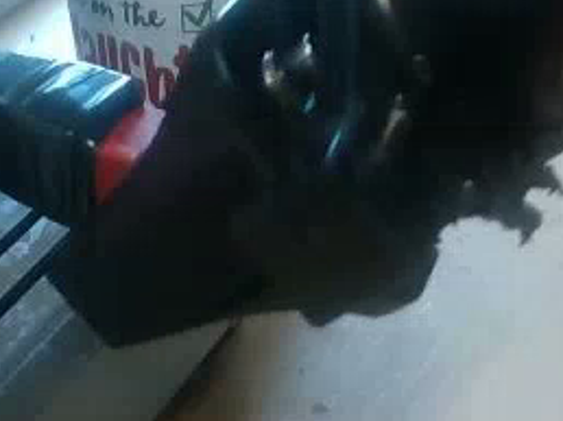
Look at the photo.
Measured from the camera, is the spot at pixel 94,136 farther than the spot at pixel 404,341?
1: Yes 2: No
2
Tell which is farther away: the spot at pixel 404,197 or the spot at pixel 132,326.
1: the spot at pixel 404,197 2: the spot at pixel 132,326
2
closest to cam between the spot at pixel 147,193 and the spot at pixel 293,321?
1: the spot at pixel 293,321 2: the spot at pixel 147,193
2
The spot at pixel 193,308 — depth?
1: 10.5 inches 2: 28.5 inches 3: 47.1 inches 4: 17.3 inches
1
Any idea how far the spot at pixel 94,136 is from the spot at pixel 293,321?
1: 8.0 inches 2: 16.8 inches
1
